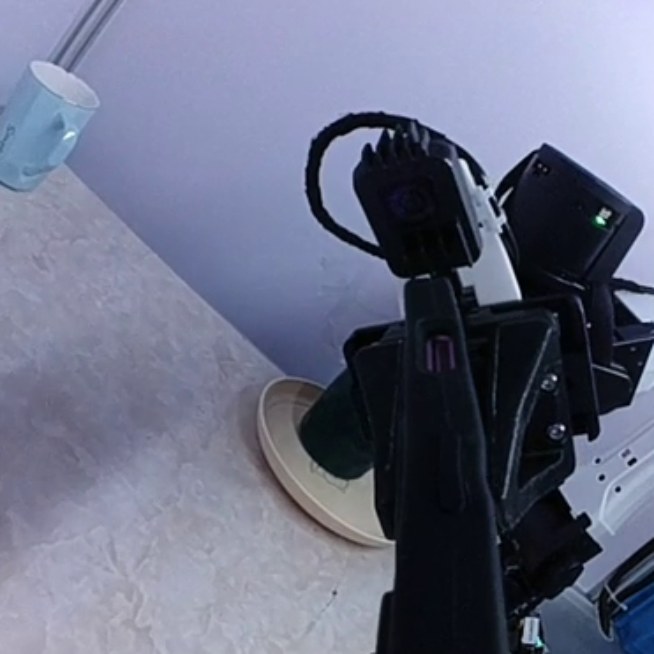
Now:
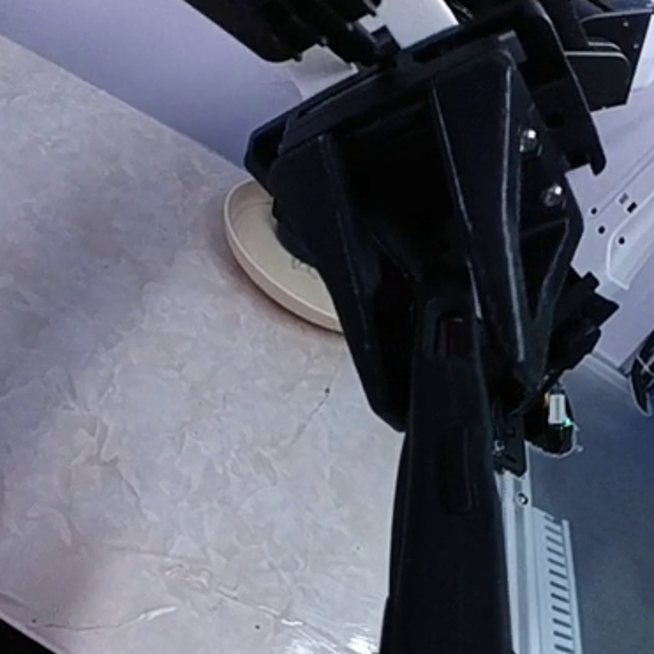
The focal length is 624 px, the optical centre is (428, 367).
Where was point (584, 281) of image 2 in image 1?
[578, 520]
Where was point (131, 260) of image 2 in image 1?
[171, 436]
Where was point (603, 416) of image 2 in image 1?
[570, 640]
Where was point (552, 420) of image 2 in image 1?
[525, 640]
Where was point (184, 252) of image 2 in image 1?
[217, 438]
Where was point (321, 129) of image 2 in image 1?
moved
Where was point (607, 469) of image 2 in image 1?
out of view
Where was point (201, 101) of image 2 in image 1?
[241, 285]
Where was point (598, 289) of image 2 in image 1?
[589, 529]
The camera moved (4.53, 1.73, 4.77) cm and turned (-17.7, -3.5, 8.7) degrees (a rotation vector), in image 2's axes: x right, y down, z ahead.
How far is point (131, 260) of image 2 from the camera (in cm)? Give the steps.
Same point in image 1: (171, 436)
Lens distortion: too large to triangulate
Estimated depth ≈ 41.4 cm
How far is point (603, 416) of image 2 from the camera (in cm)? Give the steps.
Same point in image 1: (570, 640)
Lens distortion: too large to triangulate
Estimated depth ≈ 67.6 cm
